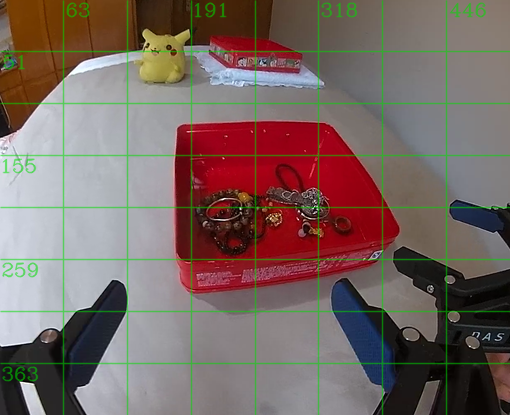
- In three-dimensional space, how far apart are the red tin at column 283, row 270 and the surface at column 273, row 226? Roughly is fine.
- 9 centimeters.
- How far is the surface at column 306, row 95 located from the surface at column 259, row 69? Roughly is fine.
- 16 centimeters.
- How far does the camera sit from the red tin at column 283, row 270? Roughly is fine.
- 25 centimeters.
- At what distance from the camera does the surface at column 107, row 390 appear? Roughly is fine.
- 16 centimeters.
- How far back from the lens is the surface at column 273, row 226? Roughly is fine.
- 33 centimeters.
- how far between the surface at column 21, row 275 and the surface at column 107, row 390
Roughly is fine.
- 19 centimeters.
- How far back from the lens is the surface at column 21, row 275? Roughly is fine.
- 21 centimeters.
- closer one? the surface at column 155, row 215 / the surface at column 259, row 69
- The surface at column 155, row 215.
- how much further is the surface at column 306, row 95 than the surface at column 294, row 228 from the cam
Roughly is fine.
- 32 centimeters.
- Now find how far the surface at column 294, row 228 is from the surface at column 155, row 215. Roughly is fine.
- 18 centimeters.
